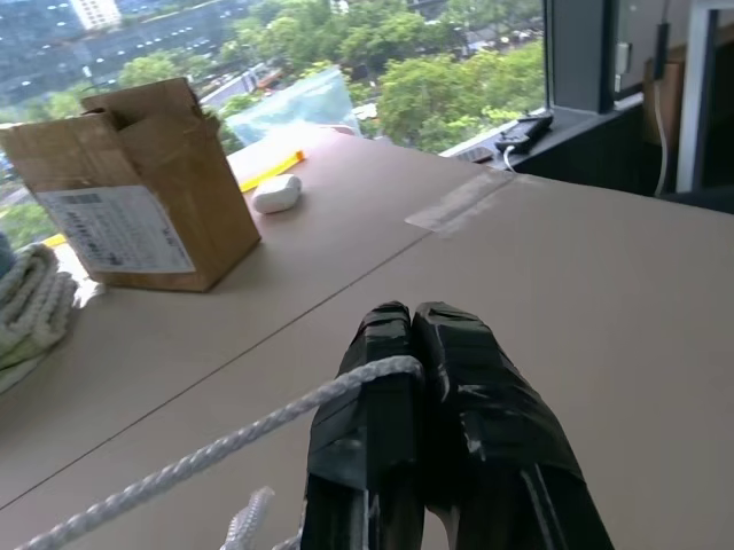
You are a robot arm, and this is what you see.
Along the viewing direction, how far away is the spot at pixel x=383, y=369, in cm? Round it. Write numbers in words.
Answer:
Six centimetres
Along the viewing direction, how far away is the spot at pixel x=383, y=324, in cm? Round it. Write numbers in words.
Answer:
Eight centimetres
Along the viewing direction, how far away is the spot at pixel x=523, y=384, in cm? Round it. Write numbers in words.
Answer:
Six centimetres
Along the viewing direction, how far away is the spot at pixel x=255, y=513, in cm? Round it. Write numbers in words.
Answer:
Seventeen centimetres
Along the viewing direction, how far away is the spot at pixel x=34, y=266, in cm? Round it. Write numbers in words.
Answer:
Thirty-eight centimetres
